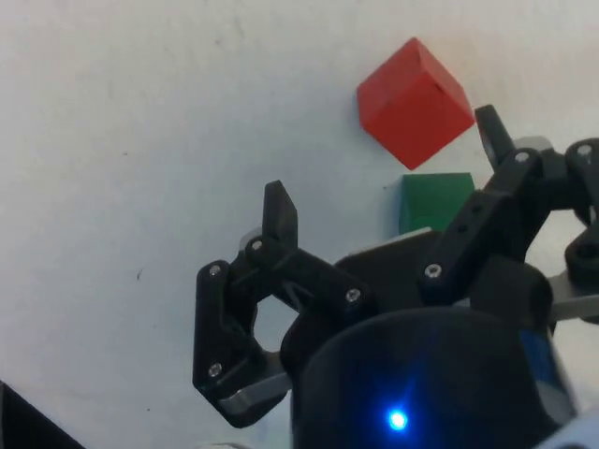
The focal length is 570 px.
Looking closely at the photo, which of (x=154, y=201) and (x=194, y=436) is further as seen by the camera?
(x=194, y=436)

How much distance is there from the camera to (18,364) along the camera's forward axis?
582 mm

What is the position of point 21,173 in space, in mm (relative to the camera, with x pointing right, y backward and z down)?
(-208, -428, -46)

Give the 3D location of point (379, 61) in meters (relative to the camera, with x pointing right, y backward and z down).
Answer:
(0.049, -0.362, -0.110)

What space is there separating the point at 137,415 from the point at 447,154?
1.484ft

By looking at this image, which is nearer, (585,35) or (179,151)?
(585,35)

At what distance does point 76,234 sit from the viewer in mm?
465

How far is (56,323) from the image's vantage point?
1.767 feet

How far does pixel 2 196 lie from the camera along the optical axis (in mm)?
442

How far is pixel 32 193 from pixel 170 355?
0.212m

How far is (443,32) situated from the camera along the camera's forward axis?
350 mm

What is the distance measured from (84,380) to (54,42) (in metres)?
0.367

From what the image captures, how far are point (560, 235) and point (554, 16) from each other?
0.582 feet

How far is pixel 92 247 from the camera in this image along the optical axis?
1.554ft

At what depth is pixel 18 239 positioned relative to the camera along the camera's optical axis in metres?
0.471

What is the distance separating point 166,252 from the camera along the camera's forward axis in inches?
18.71

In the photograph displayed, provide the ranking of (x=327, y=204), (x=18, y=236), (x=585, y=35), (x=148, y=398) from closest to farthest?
(x=585, y=35) → (x=327, y=204) → (x=18, y=236) → (x=148, y=398)

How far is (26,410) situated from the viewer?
24.88 inches

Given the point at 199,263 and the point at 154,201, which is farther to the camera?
the point at 199,263

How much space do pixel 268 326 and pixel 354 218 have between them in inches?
5.93

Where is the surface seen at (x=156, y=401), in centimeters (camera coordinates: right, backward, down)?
(-15.7, -62.1, 18.1)

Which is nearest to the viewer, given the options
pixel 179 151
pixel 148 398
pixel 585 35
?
pixel 585 35

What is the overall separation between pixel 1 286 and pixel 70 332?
76 millimetres
